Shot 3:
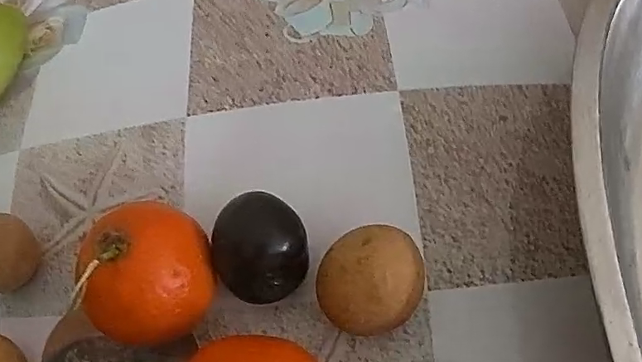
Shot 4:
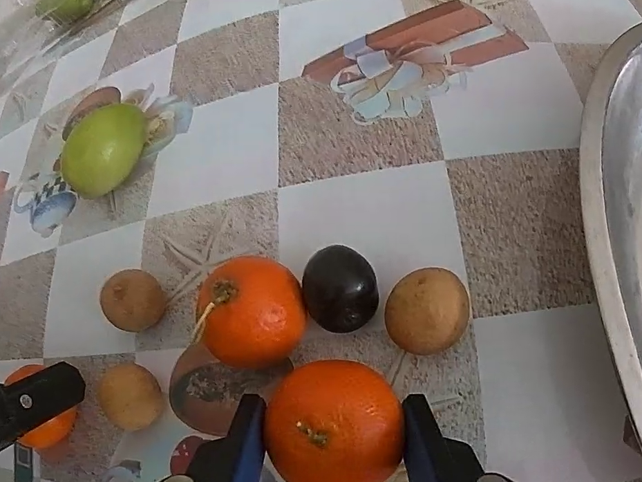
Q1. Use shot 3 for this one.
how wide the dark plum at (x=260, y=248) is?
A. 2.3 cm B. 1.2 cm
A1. A

